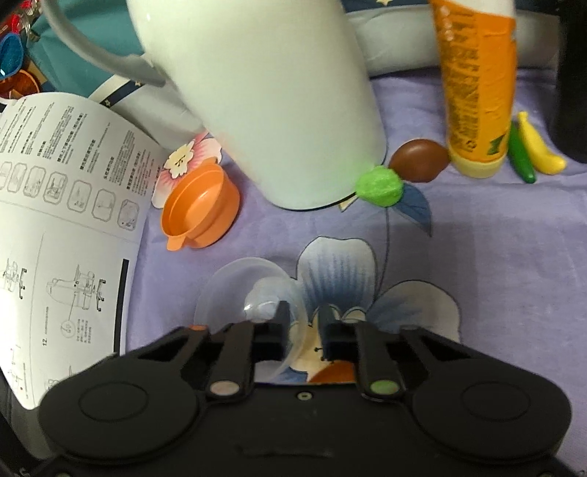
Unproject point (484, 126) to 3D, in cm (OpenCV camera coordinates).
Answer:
(12.4, -8.0, 14.5)

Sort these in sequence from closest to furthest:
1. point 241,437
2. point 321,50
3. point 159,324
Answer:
point 241,437
point 321,50
point 159,324

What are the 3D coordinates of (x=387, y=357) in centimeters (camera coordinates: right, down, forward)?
(2.4, 3.2, 6.9)

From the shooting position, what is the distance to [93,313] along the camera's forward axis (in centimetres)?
27.2

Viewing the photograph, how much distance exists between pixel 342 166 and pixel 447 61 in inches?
4.61

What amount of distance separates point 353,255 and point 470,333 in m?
0.108

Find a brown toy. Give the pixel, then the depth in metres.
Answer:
[418,160], 0.205 metres

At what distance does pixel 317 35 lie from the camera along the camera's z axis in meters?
0.130

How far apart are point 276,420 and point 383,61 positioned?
315mm

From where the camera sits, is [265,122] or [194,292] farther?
[194,292]

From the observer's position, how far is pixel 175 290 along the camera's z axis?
0.270 meters

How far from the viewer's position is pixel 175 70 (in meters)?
0.131

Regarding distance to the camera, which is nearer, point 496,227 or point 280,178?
point 496,227

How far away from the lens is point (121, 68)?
114 millimetres

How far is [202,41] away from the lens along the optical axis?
11.3 centimetres

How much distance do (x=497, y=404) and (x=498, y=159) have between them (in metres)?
0.199

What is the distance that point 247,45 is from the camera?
0.397 feet

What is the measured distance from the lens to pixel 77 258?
267mm
